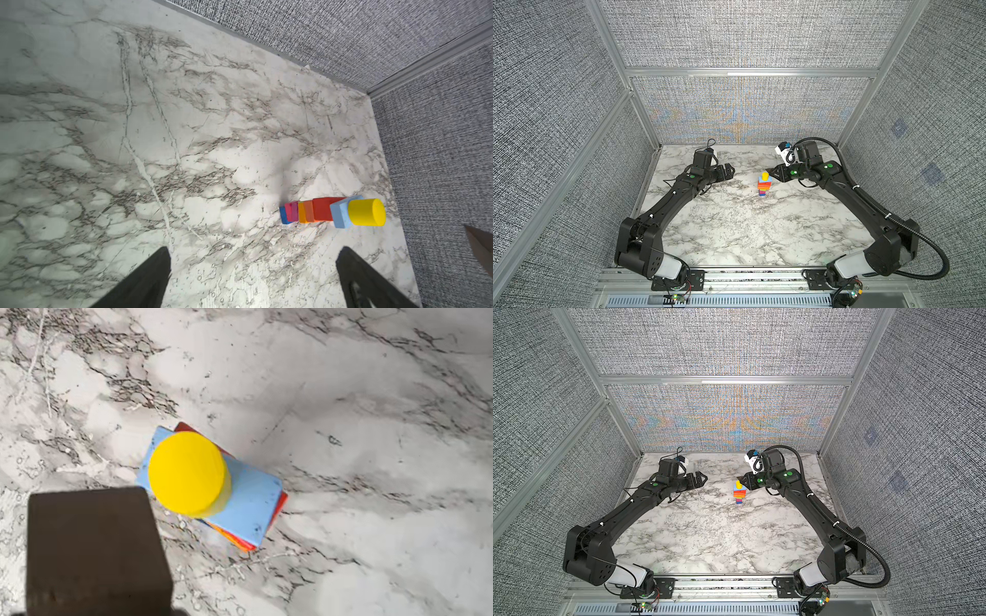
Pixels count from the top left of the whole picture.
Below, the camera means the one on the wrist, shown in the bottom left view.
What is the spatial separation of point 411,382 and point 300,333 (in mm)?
78

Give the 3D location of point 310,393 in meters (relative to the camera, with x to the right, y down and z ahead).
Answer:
(0.042, -0.049, 0.344)

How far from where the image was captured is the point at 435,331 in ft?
1.137

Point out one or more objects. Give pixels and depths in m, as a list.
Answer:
- dark brown cube (94,574): 0.087 m
- yellow cylinder (190,475): 0.169 m

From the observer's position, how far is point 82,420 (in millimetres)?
350

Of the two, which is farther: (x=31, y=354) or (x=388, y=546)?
(x=31, y=354)

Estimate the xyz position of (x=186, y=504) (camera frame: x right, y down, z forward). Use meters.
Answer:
(-0.024, 0.015, 0.168)

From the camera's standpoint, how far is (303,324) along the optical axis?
1.156ft

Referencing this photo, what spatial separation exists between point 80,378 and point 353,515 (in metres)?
0.230

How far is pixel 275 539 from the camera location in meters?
0.330

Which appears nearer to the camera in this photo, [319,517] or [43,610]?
[43,610]

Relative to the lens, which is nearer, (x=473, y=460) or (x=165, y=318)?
(x=473, y=460)

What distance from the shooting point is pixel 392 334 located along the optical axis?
0.348m

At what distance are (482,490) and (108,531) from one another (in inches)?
11.27

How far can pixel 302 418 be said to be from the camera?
1.121 ft

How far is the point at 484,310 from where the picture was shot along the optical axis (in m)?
0.347

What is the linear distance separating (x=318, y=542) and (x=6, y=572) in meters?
0.241

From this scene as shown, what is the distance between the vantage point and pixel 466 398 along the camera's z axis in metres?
0.339
